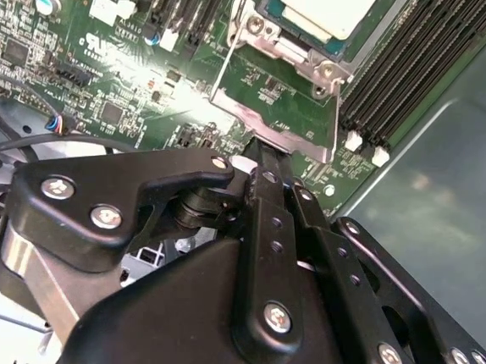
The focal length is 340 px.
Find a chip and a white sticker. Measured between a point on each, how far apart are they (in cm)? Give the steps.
Chip: pixel (16, 52), depth ~ 18.4 cm
White sticker: pixel (102, 7), depth ~ 17.2 cm
Gap across the image ~ 5.6 cm
Depth gap = 18.4 - 17.2 = 1.2 cm
Total distance = sqrt(gap across the image**2 + depth gap**2) = sqrt(5.6**2 + 1.2**2) = 5.7 cm
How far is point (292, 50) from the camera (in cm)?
17.7
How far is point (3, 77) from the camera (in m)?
0.189
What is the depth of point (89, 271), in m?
0.067
